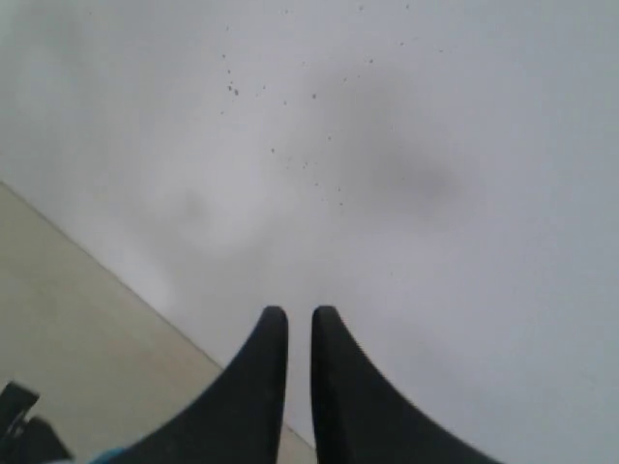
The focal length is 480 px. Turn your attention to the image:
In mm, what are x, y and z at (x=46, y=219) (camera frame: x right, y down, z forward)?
(-374, 12, 688)

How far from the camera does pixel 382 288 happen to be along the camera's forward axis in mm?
414

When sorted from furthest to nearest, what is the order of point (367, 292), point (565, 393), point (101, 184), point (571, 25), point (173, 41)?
point (101, 184), point (173, 41), point (367, 292), point (565, 393), point (571, 25)

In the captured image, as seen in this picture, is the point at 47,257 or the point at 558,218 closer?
the point at 558,218

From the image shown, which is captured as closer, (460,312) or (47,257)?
(460,312)

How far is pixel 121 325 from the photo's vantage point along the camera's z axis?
56.4cm

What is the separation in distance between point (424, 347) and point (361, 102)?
21.1 cm

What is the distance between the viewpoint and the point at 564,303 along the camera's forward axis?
12.97 inches

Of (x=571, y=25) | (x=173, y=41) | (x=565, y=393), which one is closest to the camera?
(x=571, y=25)

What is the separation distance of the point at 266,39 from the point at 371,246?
0.206 m

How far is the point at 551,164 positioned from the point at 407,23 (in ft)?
0.462

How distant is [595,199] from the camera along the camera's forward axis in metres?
0.304

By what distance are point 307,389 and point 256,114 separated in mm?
370

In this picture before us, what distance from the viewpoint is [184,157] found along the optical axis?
51.4 centimetres

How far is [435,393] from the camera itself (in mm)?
407

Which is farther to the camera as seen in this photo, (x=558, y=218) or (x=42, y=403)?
(x=42, y=403)

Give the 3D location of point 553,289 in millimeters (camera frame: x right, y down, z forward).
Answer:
(169, 54, 332)

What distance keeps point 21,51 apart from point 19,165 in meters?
0.160

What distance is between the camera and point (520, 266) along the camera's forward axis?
34.1 cm

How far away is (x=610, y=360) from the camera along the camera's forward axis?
12.62 inches

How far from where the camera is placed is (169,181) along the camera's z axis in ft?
1.755

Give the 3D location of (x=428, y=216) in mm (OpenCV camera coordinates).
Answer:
(95, 4, 376)

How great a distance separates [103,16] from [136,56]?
0.069 meters
